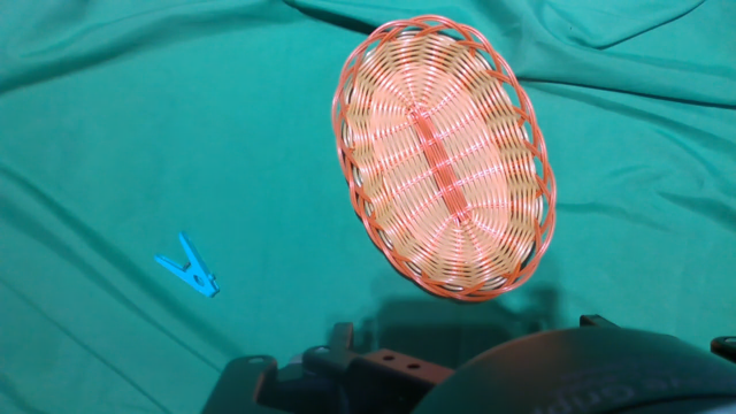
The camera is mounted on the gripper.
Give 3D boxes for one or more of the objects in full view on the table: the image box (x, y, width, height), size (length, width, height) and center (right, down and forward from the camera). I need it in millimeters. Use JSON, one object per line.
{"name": "oval wicker basket", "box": [332, 15, 223, 286], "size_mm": [212, 149, 36], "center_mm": [59, -36, 404]}

